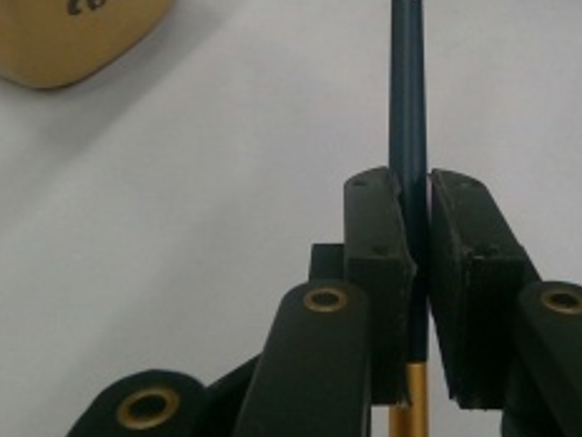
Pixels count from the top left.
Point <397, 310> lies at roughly 7.8 cm from the camera.
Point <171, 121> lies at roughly 19.6 cm from the camera.
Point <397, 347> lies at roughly 7.9 cm from the camera.
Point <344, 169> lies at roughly 18.7 cm from the camera.
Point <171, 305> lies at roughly 16.6 cm from the camera.
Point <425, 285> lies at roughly 9.5 cm from the camera.
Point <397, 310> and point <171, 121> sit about 13.9 cm from each other.
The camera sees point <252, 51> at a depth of 21.2 cm.
